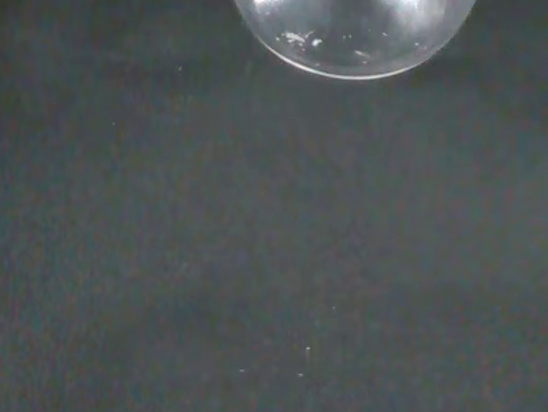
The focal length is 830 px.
Using depth, how far is the point at (x=469, y=401) from the point at (x=325, y=300)?
Best guess: 46 mm.

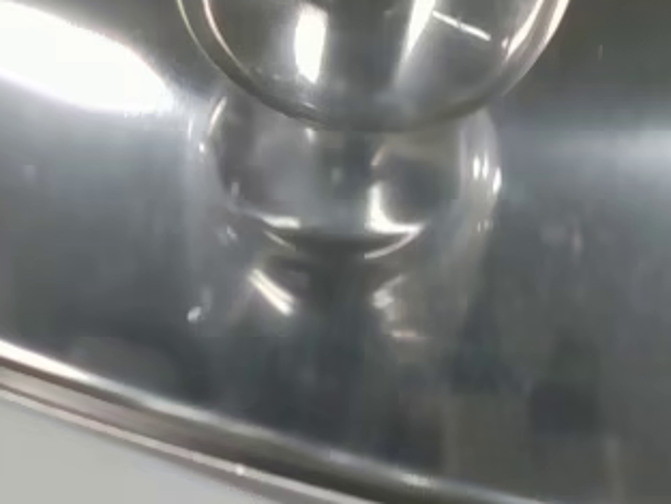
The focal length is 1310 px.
Using depth, how far is the point at (x=320, y=462) from the point at (x=614, y=309)?
Best guess: 44 mm.

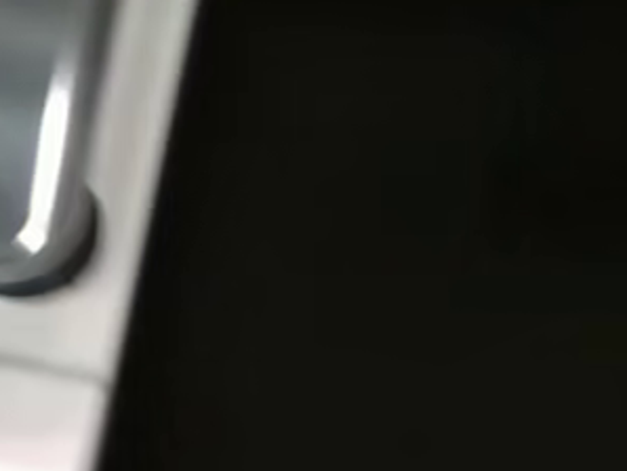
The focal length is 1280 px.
Using depth, how far is the point at (x=125, y=150) from the point at (x=329, y=280)?
Best guess: 59 mm.

